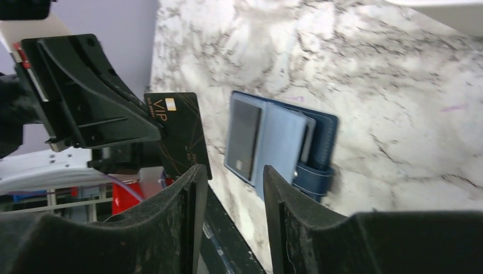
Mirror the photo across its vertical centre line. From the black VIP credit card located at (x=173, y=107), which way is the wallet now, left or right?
left
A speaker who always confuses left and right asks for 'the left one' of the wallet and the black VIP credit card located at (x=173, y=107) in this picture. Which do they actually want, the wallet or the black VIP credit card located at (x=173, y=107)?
the wallet
